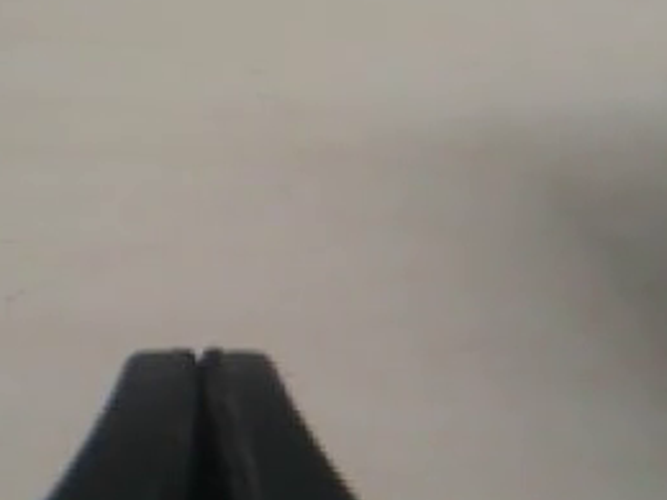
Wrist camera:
How far away does the point at x=599, y=416 sit from the point where this was shot?
37.7 cm
How far away does the point at x=478, y=334 sit from the point where this was shot?
39.4 cm
How far away does the point at x=432, y=229 sit from the point where this was shot?
42.9 cm
How far away does the point at x=342, y=452 sit from the point where this was shot?
35.1 cm
How far away does the point at x=465, y=239 sit from the point where this was shot?
42.7 cm
How far away does the point at x=506, y=367 sit from the point where this was shot?
38.5 cm
Where along the depth axis is the point at x=601, y=226, counting from the camera?
44.5 cm
What's the spatial distance between the point at x=601, y=226 and the point at x=599, y=416?
8.8 cm
